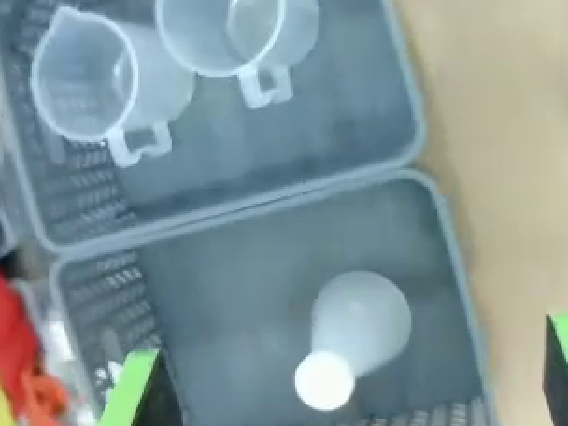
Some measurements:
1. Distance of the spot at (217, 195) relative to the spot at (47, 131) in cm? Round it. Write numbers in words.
Sixteen centimetres
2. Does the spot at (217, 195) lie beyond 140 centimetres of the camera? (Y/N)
N
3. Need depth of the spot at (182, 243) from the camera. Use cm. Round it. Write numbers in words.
Sixty-one centimetres
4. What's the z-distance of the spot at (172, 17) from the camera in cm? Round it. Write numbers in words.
Forty-seven centimetres
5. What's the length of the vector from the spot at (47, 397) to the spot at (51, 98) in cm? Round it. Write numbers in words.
One hundred twenty-seven centimetres
